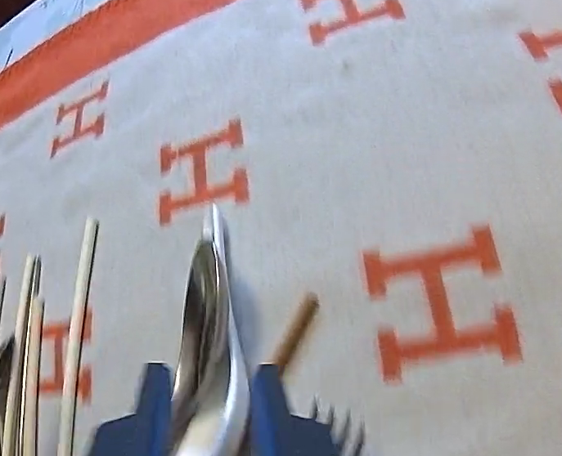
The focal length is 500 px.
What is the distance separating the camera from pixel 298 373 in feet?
0.556

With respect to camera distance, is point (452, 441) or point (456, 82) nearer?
point (452, 441)

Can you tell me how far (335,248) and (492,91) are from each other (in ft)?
0.285

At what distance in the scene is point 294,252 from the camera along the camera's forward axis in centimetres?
18.9

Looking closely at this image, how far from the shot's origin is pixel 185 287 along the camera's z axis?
0.205 metres

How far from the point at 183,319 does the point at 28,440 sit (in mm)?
109

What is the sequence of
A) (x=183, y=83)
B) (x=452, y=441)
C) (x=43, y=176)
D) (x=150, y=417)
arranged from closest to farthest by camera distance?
(x=150, y=417) < (x=452, y=441) < (x=183, y=83) < (x=43, y=176)

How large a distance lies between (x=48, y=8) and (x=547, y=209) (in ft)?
1.462

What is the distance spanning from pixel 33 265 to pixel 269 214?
0.481 feet

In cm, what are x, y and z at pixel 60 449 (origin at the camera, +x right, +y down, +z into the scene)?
(-9.9, 10.2, 19.7)

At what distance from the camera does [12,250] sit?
274 millimetres

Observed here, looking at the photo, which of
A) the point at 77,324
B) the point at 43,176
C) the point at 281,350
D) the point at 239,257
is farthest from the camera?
the point at 43,176

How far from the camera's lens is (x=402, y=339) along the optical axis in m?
0.159

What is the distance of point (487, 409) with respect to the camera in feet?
0.453

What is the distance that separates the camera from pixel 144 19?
0.993 feet

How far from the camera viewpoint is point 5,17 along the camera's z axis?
775 mm

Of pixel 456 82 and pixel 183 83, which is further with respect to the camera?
pixel 183 83

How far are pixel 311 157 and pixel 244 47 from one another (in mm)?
83

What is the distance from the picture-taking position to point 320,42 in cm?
22.5

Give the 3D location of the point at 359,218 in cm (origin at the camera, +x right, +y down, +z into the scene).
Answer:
(2.9, -0.4, 18.3)

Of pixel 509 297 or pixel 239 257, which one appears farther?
pixel 239 257

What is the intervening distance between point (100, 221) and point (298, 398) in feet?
0.464

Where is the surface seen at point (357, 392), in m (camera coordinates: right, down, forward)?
(0.026, 0.053, 0.158)
